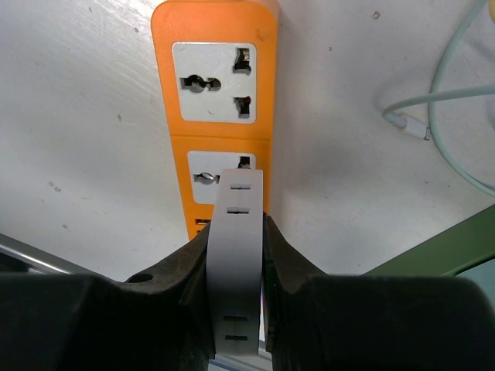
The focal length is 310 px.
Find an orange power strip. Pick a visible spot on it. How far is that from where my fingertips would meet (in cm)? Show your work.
Where the fingertips would meet: at (242, 221), depth ≈ 14.9 cm
Orange power strip: at (202, 22), depth ≈ 11.2 cm
Forward = object depth - fingertip depth = 11.2 - 14.9 = -3.7 cm
Right of the fingertips ≈ -1.4 cm
Down from the fingertips ≈ -7.8 cm
Distance = √(forward² + right² + down²) = √((-3.7)² + (-1.4)² + (-7.8)²) = 8.7 cm
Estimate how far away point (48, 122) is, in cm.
18.2
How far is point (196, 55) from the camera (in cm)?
11.9
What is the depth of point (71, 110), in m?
0.175
